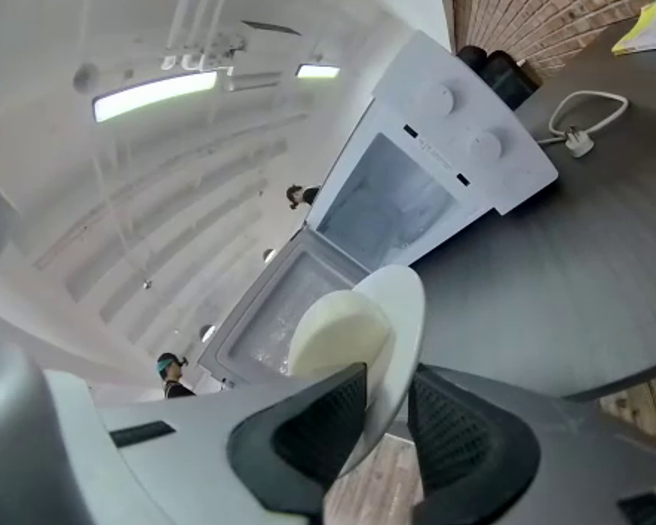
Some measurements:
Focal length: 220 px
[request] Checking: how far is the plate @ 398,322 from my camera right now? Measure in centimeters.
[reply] 10.9cm
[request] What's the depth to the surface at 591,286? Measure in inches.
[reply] 3.9in
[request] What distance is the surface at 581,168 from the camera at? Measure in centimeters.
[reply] 14.9cm
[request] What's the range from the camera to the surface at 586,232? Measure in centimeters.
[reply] 11.9cm
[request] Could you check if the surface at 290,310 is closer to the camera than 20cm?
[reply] nope
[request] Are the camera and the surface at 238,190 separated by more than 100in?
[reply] yep
